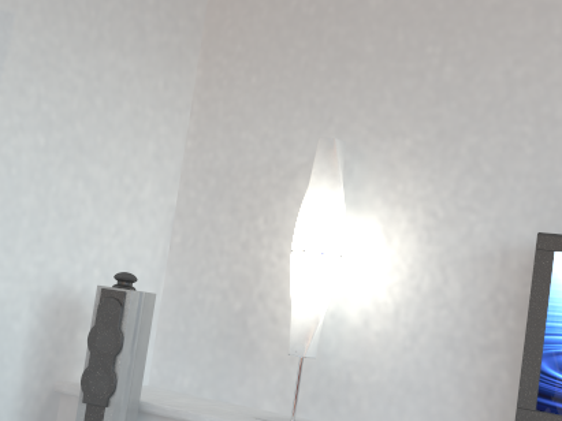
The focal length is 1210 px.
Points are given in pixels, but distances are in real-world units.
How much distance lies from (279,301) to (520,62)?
1.57 meters

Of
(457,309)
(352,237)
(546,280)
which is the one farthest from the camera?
(352,237)

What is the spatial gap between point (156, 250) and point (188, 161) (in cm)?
48

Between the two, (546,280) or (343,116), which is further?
(343,116)

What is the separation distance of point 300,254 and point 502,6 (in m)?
1.40

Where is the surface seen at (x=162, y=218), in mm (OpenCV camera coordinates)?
(-598, 37, 6092)

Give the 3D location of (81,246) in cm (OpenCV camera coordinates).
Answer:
(-93, 17, 564)

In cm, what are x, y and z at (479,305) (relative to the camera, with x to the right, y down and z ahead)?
(83, 40, 514)

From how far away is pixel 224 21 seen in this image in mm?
6168

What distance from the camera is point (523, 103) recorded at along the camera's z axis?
5156 millimetres

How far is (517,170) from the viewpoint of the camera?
5.13m

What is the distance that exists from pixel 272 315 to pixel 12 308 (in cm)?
121

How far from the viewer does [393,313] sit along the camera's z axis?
5.36 m

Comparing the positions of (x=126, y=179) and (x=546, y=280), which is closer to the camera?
(x=546, y=280)

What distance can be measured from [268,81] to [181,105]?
50 cm

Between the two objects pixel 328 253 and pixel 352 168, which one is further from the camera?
pixel 352 168

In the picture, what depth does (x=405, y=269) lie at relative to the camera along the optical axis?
5364 mm

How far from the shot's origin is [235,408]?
5.57 metres

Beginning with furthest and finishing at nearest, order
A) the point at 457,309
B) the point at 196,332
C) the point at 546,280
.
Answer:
the point at 196,332
the point at 457,309
the point at 546,280

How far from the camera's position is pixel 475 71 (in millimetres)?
5308

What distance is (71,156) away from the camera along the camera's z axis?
555cm

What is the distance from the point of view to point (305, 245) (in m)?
5.19

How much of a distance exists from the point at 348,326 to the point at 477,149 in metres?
0.99
